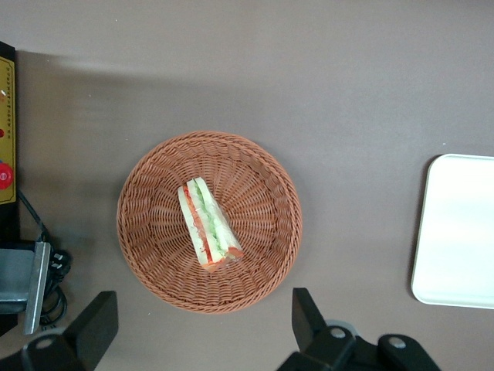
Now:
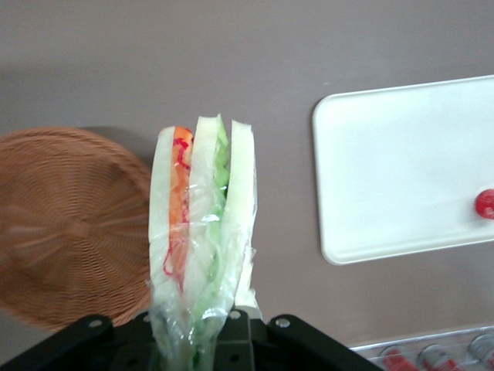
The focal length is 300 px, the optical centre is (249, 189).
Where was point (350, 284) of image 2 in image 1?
[428, 326]
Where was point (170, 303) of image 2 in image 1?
moved
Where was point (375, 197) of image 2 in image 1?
[468, 250]
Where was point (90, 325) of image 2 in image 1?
on the gripper
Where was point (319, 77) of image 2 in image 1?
[439, 137]
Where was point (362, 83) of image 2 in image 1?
[476, 149]
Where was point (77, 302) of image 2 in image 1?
[189, 283]
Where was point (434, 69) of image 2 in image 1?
out of view
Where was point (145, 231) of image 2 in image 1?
[264, 234]
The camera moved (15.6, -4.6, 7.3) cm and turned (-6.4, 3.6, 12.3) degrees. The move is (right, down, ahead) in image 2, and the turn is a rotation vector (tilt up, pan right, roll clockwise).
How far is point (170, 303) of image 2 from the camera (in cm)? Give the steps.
Match in image 1: it moved, so can't triangulate
Depth by eye ≈ 10.7 cm
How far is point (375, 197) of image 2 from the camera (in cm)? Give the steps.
Match in image 1: (468, 250)
Lens distortion: small
With the camera's turn undone = (468, 250) rotated by (6.4, -3.6, -12.3) degrees = (443, 171)
Shift in x = 443 − 375 = 68 px
Pixels from centre = 443 − 249 = 194 px
Depth = (focal length × move right − pixels from centre × move ahead) ÷ shift = (300 × 15.6 − 194 × 7.3) ÷ 68 = (4680 − 1416.2) ÷ 68 = 3263.8 ÷ 68 = 48.0 cm
